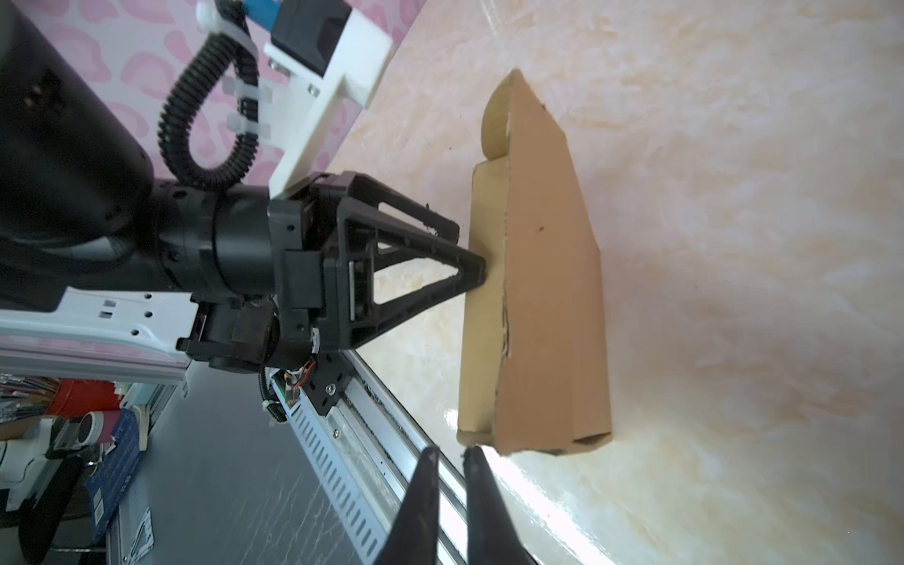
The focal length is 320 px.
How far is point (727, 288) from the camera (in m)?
0.239
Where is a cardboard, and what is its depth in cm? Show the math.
Location: (535, 375)
Edges: (534, 94), (534, 449)
Size in the image = 449 − 94 = 355 px
True size ≈ 14.7 cm
Distance = focal length × true size ÷ size in the image = 320 × 14.7 ÷ 355 = 13.3 cm
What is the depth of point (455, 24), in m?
0.529
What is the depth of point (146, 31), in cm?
45.0
